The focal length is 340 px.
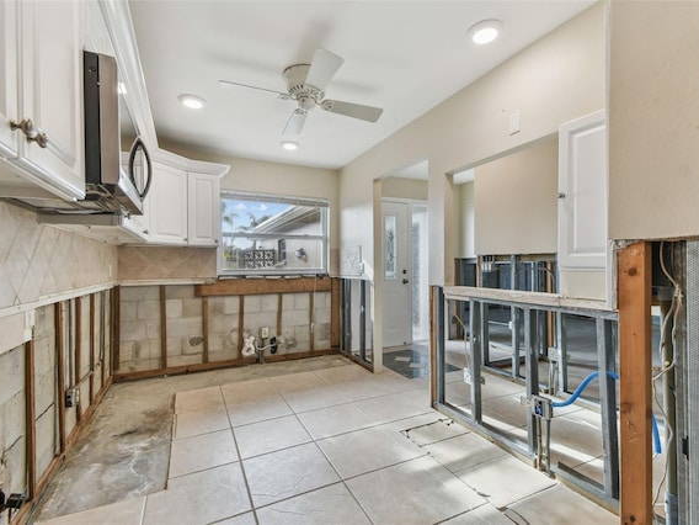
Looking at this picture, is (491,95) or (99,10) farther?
(491,95)

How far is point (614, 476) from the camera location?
66.7 inches

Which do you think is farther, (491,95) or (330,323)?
(330,323)

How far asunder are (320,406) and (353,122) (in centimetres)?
261

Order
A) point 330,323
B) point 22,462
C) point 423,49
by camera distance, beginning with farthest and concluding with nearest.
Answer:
point 330,323 → point 423,49 → point 22,462

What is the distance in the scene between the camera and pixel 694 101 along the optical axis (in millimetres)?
746

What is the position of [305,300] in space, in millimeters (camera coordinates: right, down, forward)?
(-593, 510, 4631)

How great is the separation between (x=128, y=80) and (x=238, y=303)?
9.21 ft

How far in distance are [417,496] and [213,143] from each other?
12.3ft

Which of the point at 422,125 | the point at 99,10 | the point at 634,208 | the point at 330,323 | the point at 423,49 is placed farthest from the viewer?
the point at 330,323

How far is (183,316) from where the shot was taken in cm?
402

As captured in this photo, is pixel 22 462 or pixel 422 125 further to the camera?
pixel 422 125

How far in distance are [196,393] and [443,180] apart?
10.0 feet

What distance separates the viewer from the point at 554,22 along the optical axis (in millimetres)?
1893

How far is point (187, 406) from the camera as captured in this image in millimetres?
3053

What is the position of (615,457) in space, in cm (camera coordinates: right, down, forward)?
(136, 99, 171)

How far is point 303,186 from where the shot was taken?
4588mm

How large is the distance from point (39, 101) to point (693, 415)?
1.77 metres

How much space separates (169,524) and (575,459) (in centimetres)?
236

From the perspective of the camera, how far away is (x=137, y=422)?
9.04ft

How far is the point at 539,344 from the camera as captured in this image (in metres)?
3.94

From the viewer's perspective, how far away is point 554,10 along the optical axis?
180 centimetres

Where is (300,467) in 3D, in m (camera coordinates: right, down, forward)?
(-0.30, 1.26, 2.09)
